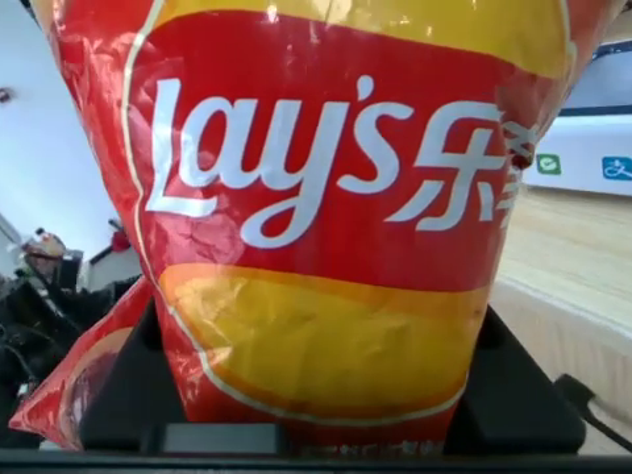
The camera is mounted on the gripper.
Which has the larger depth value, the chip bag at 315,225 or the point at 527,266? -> The point at 527,266 is more distant.
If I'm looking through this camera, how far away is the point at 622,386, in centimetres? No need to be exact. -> About 27 centimetres.
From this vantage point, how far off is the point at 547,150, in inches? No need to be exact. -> It's 13 inches away.
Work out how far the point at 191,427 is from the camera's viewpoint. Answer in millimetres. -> It's roughly 62 millimetres from the lens.
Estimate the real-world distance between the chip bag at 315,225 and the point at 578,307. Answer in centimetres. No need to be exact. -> It's about 26 centimetres.
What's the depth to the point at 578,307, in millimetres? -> The depth is 268 millimetres.
